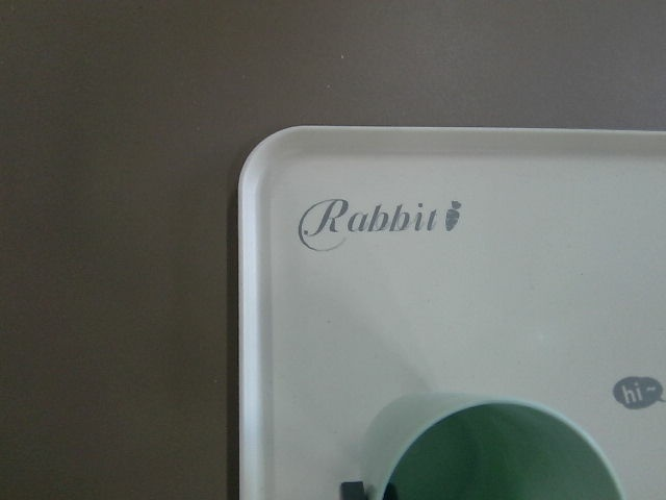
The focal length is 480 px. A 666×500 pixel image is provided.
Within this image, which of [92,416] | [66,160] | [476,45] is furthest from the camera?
[476,45]

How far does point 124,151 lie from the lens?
0.809ft

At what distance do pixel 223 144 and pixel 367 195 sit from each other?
3.17 inches

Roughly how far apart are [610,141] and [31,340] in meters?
0.320

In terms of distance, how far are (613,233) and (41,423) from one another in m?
0.304

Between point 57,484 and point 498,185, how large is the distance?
260mm

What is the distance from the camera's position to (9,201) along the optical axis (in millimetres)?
235

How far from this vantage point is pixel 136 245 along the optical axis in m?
0.238

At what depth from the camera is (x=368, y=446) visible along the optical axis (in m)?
0.226

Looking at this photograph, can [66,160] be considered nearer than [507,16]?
Yes

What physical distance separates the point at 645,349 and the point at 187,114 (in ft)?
0.896

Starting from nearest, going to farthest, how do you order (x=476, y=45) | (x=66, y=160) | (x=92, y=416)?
1. (x=92, y=416)
2. (x=66, y=160)
3. (x=476, y=45)

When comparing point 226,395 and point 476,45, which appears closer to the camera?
point 226,395

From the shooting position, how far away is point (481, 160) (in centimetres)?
26.8

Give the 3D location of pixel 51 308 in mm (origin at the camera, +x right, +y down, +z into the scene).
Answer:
(-132, 26, 227)

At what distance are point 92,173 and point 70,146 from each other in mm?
18

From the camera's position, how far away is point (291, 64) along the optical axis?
0.268 metres

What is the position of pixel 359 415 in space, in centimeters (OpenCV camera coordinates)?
(1.2, 7.8, 23.2)

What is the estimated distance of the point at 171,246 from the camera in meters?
0.240

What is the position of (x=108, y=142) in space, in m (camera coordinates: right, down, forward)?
(-0.114, -0.056, 0.246)

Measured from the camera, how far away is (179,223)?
24.2cm

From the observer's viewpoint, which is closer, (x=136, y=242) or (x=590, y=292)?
(x=136, y=242)

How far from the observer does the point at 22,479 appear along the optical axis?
0.211 meters
